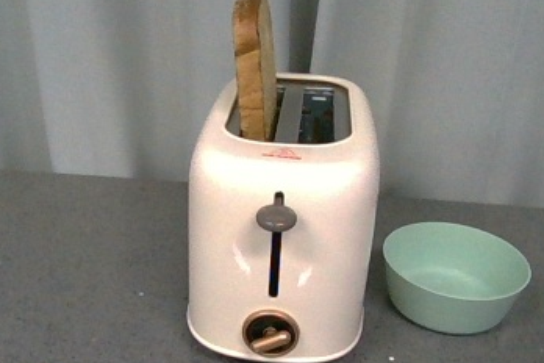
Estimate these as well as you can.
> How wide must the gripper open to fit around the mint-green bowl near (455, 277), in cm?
11.3 cm.
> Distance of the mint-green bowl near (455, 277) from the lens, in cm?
57.3 cm.
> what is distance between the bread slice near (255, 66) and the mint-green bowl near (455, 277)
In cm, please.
28.4 cm.
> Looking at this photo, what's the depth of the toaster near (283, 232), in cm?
38.6 cm.
